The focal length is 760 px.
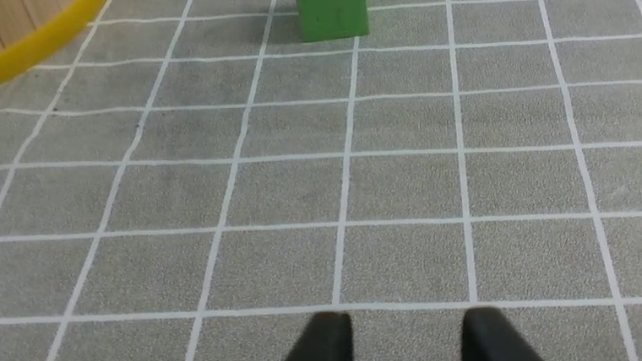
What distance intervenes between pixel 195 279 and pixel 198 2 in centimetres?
20.2

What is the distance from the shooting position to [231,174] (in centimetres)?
32.5

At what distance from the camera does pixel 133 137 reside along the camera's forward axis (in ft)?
1.15

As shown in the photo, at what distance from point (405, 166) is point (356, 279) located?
0.201ft

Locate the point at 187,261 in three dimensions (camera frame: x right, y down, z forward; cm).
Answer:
(-5.0, 3.1, 29.3)

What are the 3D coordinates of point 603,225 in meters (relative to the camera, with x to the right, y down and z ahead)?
(0.105, 0.017, 0.278)

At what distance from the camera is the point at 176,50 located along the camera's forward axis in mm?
401

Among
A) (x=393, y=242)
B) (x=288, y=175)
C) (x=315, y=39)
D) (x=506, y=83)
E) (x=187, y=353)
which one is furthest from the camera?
(x=315, y=39)

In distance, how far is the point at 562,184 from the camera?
0.30m

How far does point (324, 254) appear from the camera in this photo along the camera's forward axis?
28.6cm

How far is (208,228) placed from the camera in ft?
0.99

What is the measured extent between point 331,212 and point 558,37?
0.505ft

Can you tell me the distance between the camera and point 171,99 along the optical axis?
1.211 ft

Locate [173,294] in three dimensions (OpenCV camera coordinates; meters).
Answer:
(-0.053, 0.041, 0.282)

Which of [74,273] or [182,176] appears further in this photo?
[182,176]

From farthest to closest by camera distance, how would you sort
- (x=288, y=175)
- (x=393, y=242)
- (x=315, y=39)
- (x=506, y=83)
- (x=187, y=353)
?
(x=315, y=39) → (x=506, y=83) → (x=288, y=175) → (x=393, y=242) → (x=187, y=353)

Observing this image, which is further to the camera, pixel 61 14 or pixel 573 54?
pixel 61 14

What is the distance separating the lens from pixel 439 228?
28.8 cm

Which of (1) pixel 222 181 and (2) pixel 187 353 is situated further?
(1) pixel 222 181

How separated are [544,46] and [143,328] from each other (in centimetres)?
22.4

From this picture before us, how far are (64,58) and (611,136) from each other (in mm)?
273

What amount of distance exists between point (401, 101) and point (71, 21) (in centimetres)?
18.9

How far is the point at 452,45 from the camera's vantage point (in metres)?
0.37
